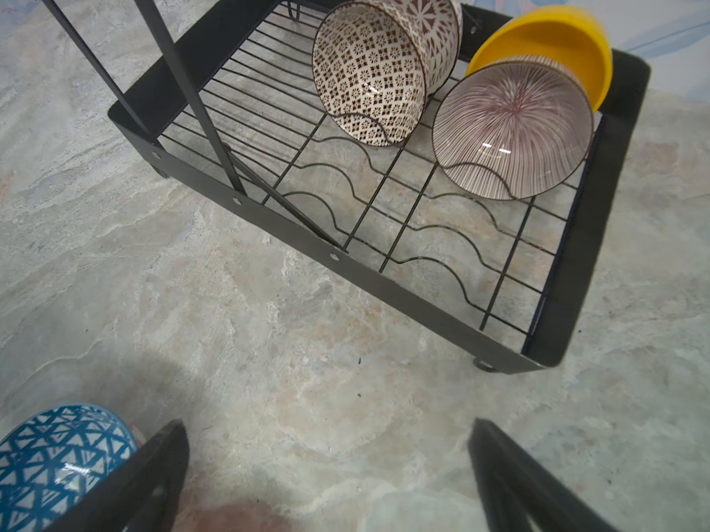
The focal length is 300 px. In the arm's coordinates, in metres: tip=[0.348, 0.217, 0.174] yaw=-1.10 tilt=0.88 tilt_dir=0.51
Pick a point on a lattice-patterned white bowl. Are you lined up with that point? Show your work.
Lattice-patterned white bowl: at (369, 78)
Going straight down, the gripper lands at: (336, 416)
Gap right in the picture ≈ 0.042 m
Gap up in the picture ≈ 0.302 m
Picture right, in the arm's axes = (cos(yaw), sin(yaw)) = (cos(-1.10), sin(-1.10)) = (0.454, -0.891)
Picture up, in the arm's axes = (-sin(yaw), cos(yaw)) = (0.891, 0.454)
Move = gap right * picture right + gap up * picture up = 0.042 * (0.454, -0.891) + 0.302 * (0.891, 0.454) = (0.288, 0.100) m
Goal = tip + move = (0.348, 0.217) + (0.288, 0.100) = (0.636, 0.317) m
Distance to move = sqrt(0.288^2 + 0.100^2) = 0.305 m
Lined up (within 0.02 m)? 0.305 >= 0.02, so no
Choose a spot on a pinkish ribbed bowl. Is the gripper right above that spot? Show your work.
Pinkish ribbed bowl: at (512, 129)
Going straight down, the gripper lands at: (336, 416)
Gap right in the picture ≈ 0.167 m
Gap up in the picture ≈ 0.222 m
Picture right, in the arm's axes = (cos(yaw), sin(yaw)) = (cos(-1.10), sin(-1.10)) = (0.454, -0.891)
Picture up, in the arm's axes = (-sin(yaw), cos(yaw)) = (0.891, 0.454)
Move = gap right * picture right + gap up * picture up = 0.167 * (0.454, -0.891) + 0.222 * (0.891, 0.454) = (0.274, -0.048) m
Goal = tip + move = (0.348, 0.217) + (0.274, -0.048) = (0.622, 0.169) m
Distance to move = sqrt(0.274^2 + (-0.048)^2) = 0.278 m
Lined up (within 0.02 m)? 0.278 >= 0.02, so no
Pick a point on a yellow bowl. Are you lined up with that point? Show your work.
Yellow bowl: at (562, 41)
Going straight down, the gripper lands at: (336, 416)
Gap right in the picture ≈ 0.194 m
Gap up in the picture ≈ 0.262 m
Picture right, in the arm's axes = (cos(yaw), sin(yaw)) = (cos(-1.10), sin(-1.10)) = (0.454, -0.891)
Picture up, in the arm's axes = (-sin(yaw), cos(yaw)) = (0.891, 0.454)
Move = gap right * picture right + gap up * picture up = 0.194 * (0.454, -0.891) + 0.262 * (0.891, 0.454) = (0.322, -0.054) m
Goal = tip + move = (0.348, 0.217) + (0.322, -0.054) = (0.670, 0.163) m
Distance to move = sqrt(0.322^2 + (-0.054)^2) = 0.326 m
Lined up (within 0.02 m)? 0.326 >= 0.02, so no
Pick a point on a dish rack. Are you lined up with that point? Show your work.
Dish rack: at (387, 285)
Going straight down, the gripper lands at: (336, 416)
Gap right in the picture ≈ 0.038 m
Gap up in the picture ≈ 0.079 m
Picture right, in the arm's axes = (cos(yaw), sin(yaw)) = (cos(-1.10), sin(-1.10)) = (0.454, -0.891)
Picture up, in the arm's axes = (-sin(yaw), cos(yaw)) = (0.891, 0.454)
Move = gap right * picture right + gap up * picture up = 0.038 * (0.454, -0.891) + 0.079 * (0.891, 0.454) = (0.088, 0.002) m
Goal = tip + move = (0.348, 0.217) + (0.088, 0.002) = (0.436, 0.219) m
Distance to move = sqrt(0.088^2 + 0.002^2) = 0.088 m
Lined up (within 0.02 m)? 0.088 >= 0.02, so no
